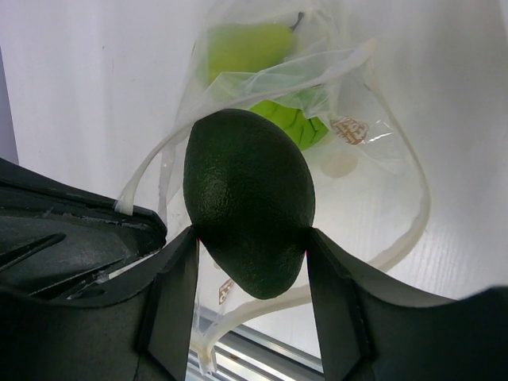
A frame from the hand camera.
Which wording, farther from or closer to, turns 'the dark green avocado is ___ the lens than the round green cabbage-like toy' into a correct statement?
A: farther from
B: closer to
B
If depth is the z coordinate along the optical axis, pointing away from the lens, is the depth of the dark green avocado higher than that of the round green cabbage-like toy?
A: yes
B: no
B
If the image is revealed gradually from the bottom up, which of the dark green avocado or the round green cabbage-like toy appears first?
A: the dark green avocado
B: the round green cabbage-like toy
A
